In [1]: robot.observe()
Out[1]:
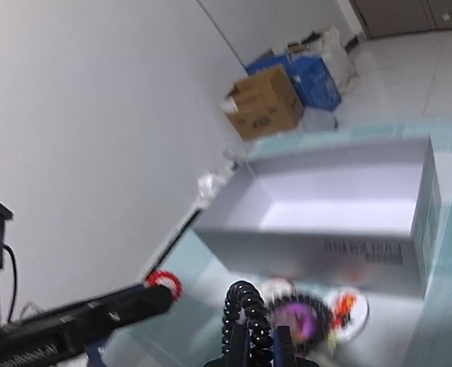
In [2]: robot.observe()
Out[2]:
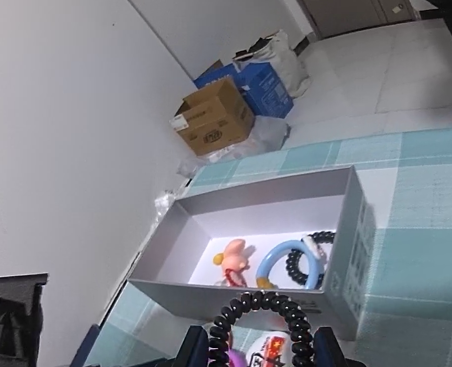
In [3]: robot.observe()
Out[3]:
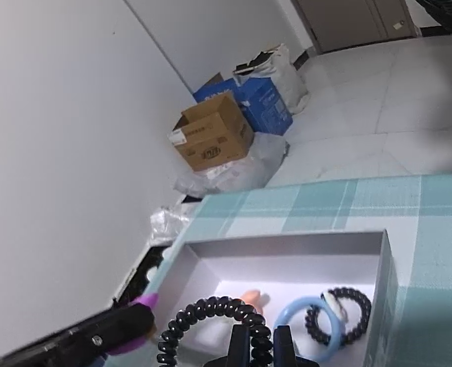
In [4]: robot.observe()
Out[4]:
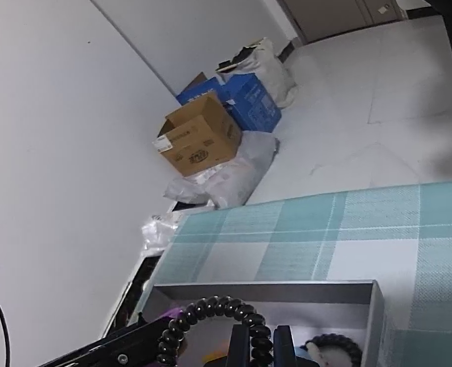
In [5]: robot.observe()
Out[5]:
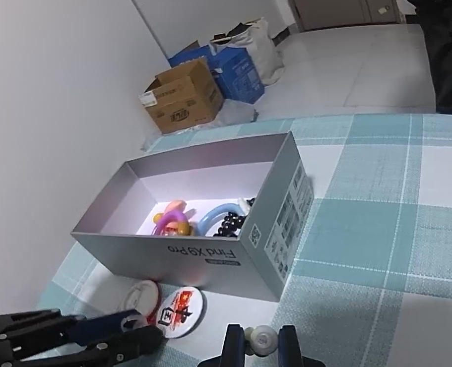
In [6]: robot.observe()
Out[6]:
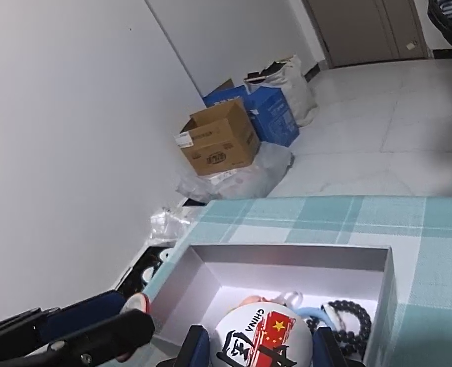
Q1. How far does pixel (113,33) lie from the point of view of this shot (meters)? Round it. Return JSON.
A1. {"answer_m": 1.08}

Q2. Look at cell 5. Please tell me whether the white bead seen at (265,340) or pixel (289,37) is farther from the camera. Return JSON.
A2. {"answer": "pixel (289,37)"}

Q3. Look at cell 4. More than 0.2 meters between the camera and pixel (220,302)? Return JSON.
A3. {"answer": false}

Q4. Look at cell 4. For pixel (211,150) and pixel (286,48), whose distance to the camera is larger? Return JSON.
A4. {"answer": "pixel (286,48)"}

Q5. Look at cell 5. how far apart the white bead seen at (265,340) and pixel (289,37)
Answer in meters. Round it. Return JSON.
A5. {"answer_m": 2.60}

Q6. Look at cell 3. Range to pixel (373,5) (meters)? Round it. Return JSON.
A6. {"answer_m": 1.82}

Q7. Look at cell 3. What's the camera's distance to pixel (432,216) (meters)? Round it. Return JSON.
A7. {"answer_m": 0.22}

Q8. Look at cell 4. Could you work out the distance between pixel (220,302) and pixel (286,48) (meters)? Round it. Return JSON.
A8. {"answer_m": 2.45}

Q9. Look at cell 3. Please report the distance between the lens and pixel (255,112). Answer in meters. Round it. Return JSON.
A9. {"answer_m": 1.31}

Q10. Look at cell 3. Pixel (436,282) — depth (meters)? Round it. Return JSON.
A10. {"answer_m": 0.18}

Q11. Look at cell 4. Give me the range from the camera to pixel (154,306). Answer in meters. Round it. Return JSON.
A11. {"answer_m": 0.23}

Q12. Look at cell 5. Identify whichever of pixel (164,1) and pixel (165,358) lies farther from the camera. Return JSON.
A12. {"answer": "pixel (164,1)"}

